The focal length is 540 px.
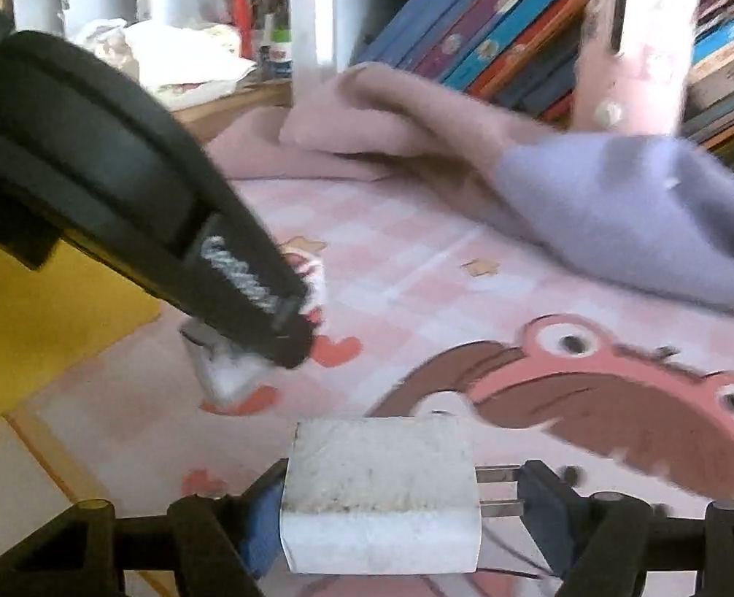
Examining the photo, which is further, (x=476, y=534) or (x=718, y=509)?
(x=476, y=534)

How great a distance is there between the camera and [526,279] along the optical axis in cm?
29.6

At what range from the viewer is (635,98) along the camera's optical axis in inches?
12.85

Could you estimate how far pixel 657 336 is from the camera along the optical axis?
0.25m

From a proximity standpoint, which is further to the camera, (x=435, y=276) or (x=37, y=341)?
(x=435, y=276)

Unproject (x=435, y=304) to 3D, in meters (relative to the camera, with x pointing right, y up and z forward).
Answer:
(0.035, -0.003, 0.277)

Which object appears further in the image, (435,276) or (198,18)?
(198,18)

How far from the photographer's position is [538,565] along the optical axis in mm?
151

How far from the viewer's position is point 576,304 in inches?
10.82

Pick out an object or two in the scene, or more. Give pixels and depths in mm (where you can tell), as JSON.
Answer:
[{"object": "small box", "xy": [230, 367]}, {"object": "white plug charger", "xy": [379, 491], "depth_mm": 116}]

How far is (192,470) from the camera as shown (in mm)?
187

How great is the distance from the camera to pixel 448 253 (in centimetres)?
32.1

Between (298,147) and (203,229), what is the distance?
33.9cm

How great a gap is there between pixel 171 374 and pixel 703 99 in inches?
16.97

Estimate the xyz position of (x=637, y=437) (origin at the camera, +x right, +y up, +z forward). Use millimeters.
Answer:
(108, -55, 195)

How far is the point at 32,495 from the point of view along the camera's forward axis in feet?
0.57

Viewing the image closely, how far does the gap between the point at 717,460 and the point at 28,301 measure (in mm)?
306

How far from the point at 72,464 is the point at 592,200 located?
28.6 centimetres
